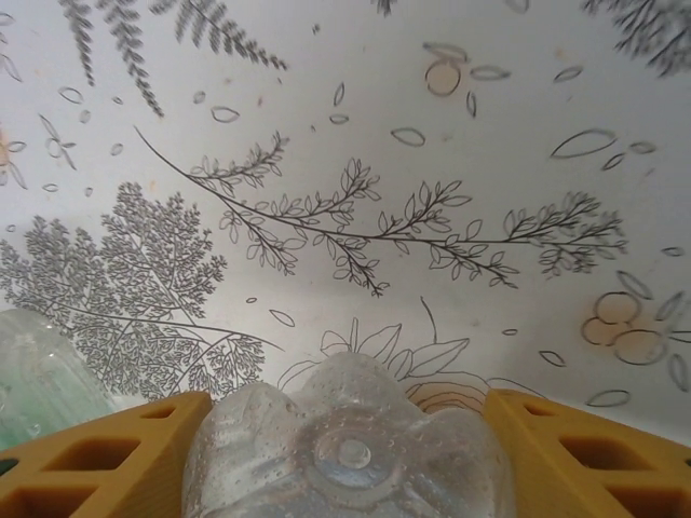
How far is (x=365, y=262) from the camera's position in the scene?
111 mm

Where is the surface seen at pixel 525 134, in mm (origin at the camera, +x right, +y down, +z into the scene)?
(37, -26, 89)

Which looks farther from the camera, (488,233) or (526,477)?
(488,233)

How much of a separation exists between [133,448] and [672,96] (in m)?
0.114

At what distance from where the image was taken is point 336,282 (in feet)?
0.380

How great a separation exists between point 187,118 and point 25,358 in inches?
5.31

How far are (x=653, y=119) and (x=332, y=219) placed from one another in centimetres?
7.1

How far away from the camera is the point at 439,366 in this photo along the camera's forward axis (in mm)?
110

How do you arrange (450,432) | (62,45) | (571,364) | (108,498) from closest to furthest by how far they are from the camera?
(108,498) < (450,432) < (571,364) < (62,45)

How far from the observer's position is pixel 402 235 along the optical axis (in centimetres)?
10.5

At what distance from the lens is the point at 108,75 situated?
12.7 centimetres

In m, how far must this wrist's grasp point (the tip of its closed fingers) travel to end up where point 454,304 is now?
0.036

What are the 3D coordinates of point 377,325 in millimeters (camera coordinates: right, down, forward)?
(8, 18, 114)

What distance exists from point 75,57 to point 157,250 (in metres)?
0.064

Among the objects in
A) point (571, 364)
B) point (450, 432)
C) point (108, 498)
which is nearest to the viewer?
point (108, 498)

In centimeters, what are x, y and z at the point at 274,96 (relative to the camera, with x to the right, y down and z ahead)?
(-1.8, -4.1, 10.8)

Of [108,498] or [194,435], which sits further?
[194,435]

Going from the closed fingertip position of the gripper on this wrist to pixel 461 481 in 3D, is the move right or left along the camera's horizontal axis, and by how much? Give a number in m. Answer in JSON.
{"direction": "right", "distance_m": 0.019}

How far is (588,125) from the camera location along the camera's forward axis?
84mm

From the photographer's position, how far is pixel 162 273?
140 mm

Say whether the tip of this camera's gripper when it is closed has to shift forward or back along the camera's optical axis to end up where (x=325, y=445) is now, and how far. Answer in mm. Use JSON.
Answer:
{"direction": "back", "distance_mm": 19}

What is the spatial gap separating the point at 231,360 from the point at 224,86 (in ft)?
0.274

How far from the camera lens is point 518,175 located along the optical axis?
0.091 m

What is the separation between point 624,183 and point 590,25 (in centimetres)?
3.1

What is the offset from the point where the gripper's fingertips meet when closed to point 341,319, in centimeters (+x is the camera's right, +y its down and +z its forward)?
(-0.2, -1.7, 2.5)

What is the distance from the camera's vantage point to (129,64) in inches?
4.84
